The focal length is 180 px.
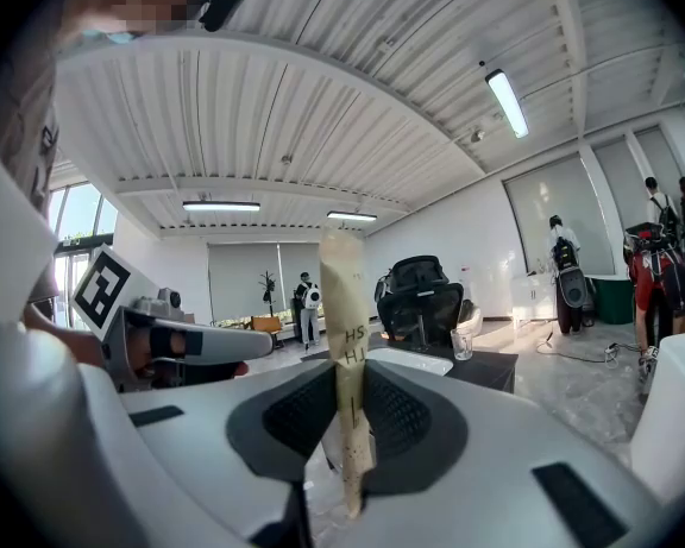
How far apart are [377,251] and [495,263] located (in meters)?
3.041

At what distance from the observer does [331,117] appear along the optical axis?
1.563 m

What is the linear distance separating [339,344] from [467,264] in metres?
3.890

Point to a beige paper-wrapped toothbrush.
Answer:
(345, 328)

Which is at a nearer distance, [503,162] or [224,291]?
[503,162]

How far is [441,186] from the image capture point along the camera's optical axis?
3177 millimetres

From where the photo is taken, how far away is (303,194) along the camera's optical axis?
2.809m

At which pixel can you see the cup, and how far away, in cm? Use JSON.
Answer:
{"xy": [462, 344], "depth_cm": 51.3}

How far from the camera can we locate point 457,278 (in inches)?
129.27

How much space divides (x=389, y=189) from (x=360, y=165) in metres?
1.018

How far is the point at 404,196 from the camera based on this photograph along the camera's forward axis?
3.604 meters

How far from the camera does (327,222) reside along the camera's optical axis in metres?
4.676

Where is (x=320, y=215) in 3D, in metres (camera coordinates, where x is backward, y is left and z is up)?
(-4.171, 0.535, 1.390)

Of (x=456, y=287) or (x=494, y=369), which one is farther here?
(x=456, y=287)

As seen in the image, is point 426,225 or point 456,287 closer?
point 456,287

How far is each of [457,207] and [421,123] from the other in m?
2.250

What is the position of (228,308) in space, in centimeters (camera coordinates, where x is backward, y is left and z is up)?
(-377.1, 262.4, -78.6)

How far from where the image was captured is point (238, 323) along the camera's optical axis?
365.3 centimetres

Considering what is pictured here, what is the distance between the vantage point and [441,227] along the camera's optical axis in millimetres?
3488
